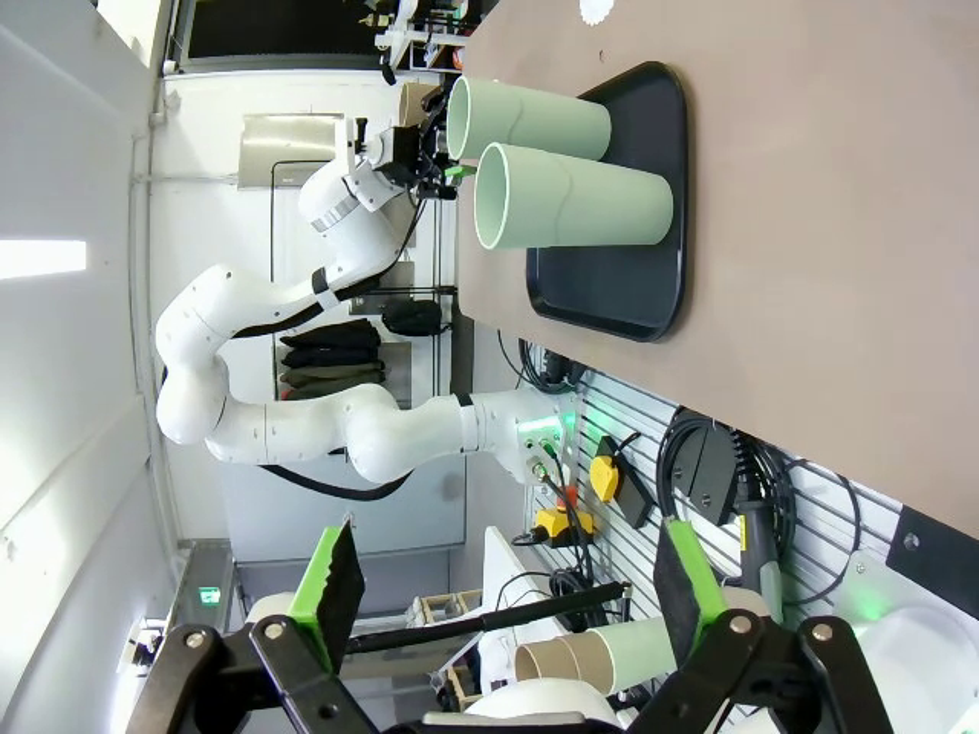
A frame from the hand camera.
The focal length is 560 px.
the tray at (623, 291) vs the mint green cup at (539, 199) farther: tray
